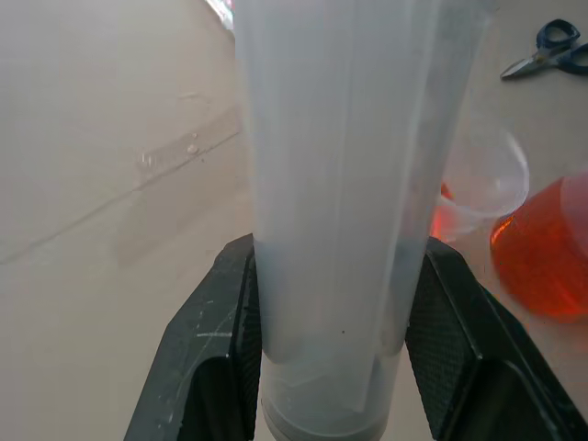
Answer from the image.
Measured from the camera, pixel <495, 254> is 25 cm away.
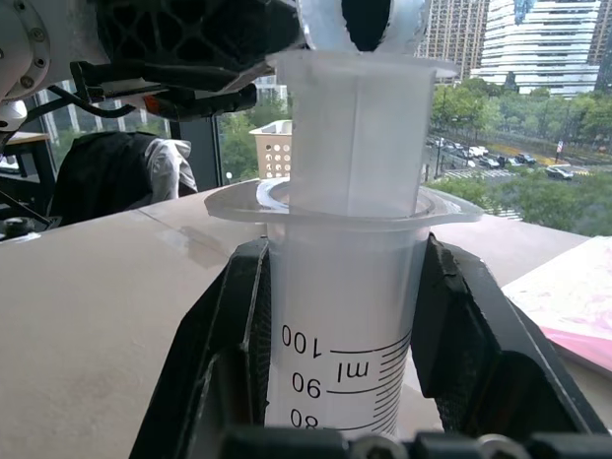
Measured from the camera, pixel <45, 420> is 25 cm away.
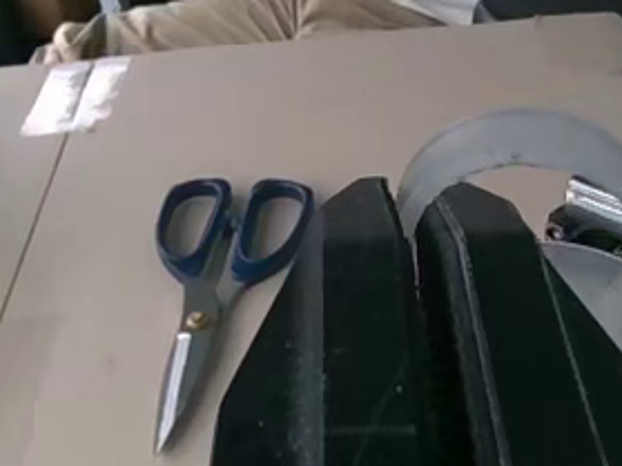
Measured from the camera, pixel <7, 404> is 37 cm away.
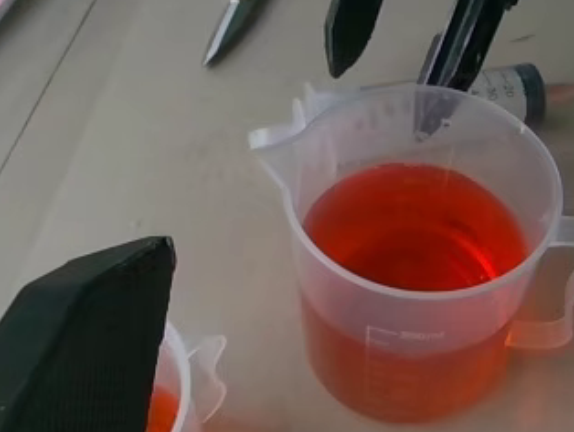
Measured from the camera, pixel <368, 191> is 29 cm away.
